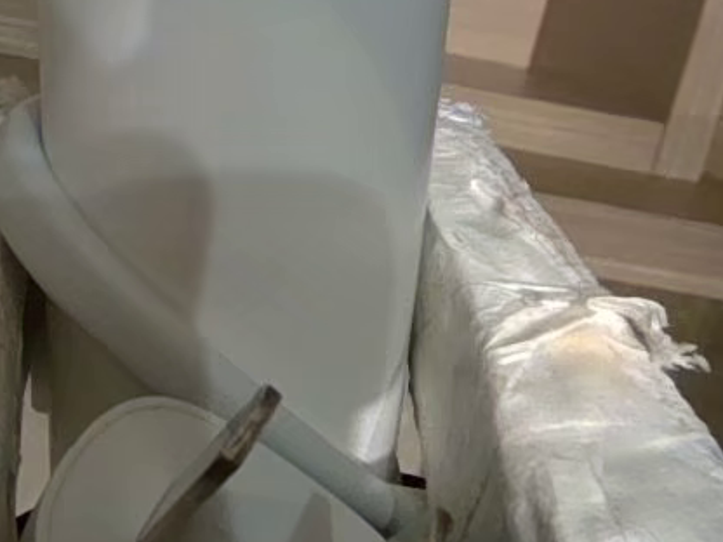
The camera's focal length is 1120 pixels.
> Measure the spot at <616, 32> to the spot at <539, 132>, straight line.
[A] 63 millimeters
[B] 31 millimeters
[A] 63 millimeters
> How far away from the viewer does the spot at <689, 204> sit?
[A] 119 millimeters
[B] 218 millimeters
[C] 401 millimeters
[C] 401 millimeters
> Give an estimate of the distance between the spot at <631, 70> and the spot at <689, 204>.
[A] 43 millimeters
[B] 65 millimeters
[B] 65 millimeters
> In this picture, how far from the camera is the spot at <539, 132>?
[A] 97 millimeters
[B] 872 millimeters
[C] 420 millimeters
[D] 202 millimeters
[C] 420 millimeters
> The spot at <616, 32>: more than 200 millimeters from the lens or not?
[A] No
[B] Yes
[B] Yes
